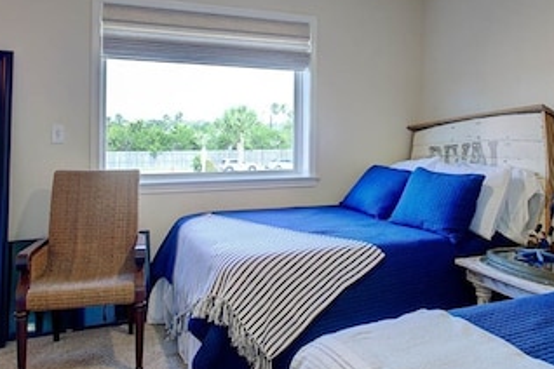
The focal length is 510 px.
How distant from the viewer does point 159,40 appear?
11.1ft

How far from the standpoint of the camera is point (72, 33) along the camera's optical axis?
321 centimetres

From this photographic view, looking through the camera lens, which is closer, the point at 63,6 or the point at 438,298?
the point at 438,298

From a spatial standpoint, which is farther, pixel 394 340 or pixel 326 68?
pixel 326 68

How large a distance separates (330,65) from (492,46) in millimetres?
1182

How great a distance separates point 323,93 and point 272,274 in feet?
6.26

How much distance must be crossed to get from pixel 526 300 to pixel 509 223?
134cm

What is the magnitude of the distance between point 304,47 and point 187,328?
216cm

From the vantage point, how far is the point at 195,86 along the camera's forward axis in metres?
3.62

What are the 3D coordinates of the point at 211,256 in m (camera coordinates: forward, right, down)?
(2.49, -0.30, 0.33)

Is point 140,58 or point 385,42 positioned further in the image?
point 385,42

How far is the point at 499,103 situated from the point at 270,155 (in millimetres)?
1675

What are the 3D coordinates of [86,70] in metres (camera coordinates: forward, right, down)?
(3.27, -1.22, -0.74)

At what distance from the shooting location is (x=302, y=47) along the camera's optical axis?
3.73m

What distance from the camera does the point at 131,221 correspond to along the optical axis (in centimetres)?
315

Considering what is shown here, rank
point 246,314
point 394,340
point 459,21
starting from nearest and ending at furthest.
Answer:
point 394,340, point 246,314, point 459,21

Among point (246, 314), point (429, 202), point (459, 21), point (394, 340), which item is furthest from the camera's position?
point (459, 21)

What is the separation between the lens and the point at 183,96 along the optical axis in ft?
11.8

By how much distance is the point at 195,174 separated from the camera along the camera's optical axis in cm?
362

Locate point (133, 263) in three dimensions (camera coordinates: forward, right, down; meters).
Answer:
(3.04, -0.82, 0.44)

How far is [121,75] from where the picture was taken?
11.2 feet

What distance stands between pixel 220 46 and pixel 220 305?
6.47ft

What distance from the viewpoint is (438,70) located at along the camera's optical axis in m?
3.93
